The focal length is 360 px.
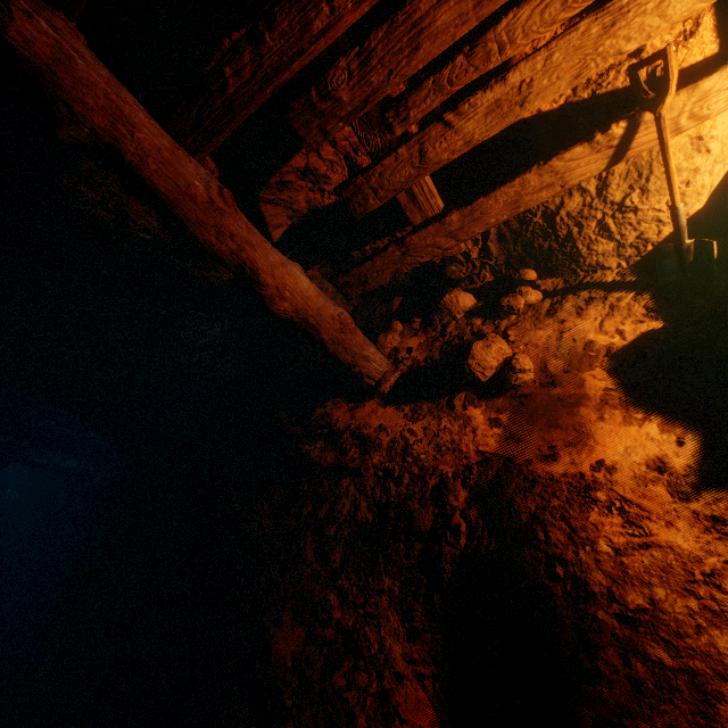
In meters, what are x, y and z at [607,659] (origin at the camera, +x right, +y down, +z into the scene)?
(1.04, 1.26, 1.55)

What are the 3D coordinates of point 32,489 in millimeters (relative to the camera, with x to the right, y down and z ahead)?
(-6401, 2427, 7027)

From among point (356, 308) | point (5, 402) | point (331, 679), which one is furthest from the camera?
point (5, 402)

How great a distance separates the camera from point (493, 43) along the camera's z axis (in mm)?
1700

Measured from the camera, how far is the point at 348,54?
1.73m

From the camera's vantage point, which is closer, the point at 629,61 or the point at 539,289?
the point at 629,61

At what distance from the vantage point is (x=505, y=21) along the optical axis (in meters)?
1.64

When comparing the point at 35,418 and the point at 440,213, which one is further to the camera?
the point at 35,418

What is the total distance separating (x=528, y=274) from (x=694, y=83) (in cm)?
136

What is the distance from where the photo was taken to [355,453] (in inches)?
125

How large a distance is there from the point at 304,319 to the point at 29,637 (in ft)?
17.7

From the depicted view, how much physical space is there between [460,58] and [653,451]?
2.14m

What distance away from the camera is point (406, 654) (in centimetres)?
216

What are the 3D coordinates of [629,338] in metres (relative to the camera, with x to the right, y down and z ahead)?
(1.66, -0.16, 2.27)

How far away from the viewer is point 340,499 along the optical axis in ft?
9.75

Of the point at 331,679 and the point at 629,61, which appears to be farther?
the point at 331,679

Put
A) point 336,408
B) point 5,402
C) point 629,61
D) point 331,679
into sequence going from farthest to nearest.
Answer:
point 5,402, point 336,408, point 331,679, point 629,61

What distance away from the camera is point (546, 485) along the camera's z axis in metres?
2.06

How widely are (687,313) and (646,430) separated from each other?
0.85m

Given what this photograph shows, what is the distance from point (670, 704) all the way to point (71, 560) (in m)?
6.29

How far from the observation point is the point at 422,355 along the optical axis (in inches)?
130

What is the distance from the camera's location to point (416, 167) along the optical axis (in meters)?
2.13

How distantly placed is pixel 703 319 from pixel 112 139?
334 centimetres
